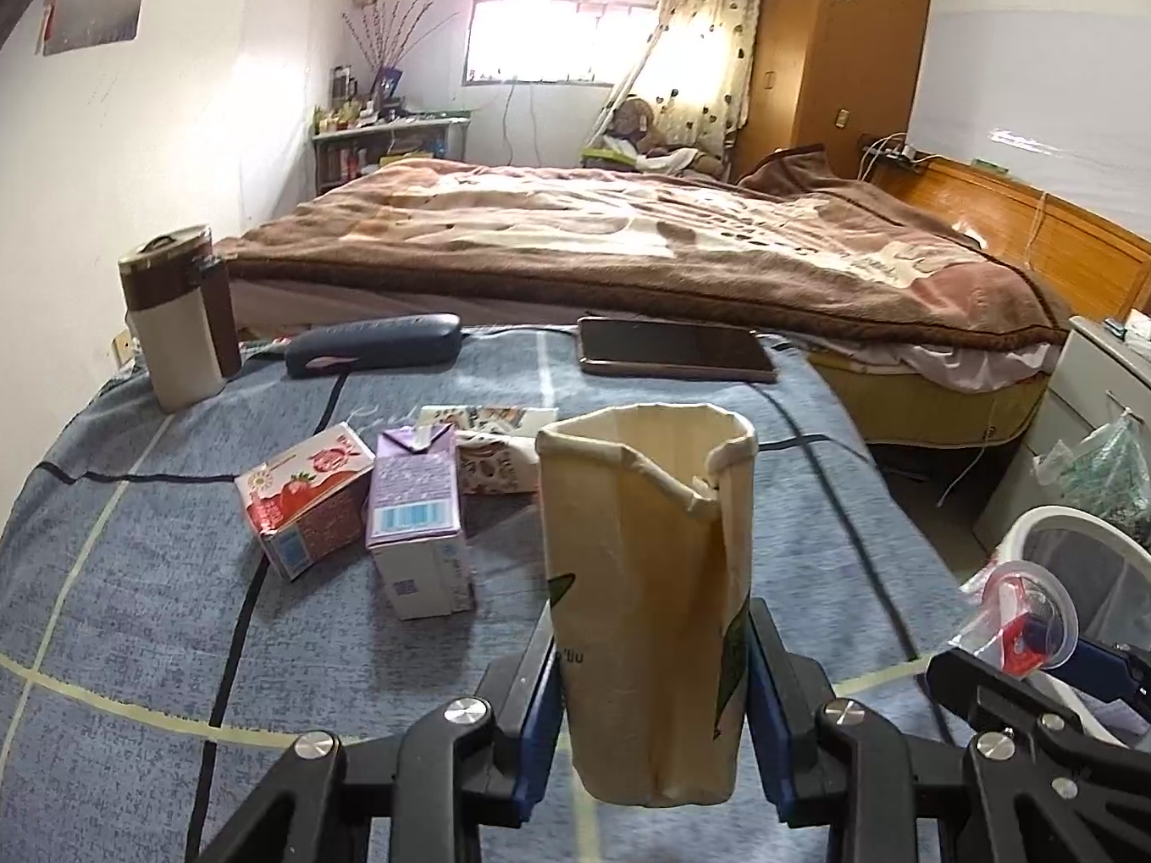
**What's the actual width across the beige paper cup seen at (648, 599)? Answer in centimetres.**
3.7 cm

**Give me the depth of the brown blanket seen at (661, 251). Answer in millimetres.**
901 mm

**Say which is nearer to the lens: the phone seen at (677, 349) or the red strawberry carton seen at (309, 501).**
the red strawberry carton

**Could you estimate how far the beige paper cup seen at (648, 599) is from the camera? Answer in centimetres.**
9.4 cm

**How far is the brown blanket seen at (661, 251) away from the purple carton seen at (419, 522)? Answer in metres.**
0.849 m

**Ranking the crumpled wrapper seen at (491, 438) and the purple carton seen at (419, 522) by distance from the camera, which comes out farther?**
the crumpled wrapper

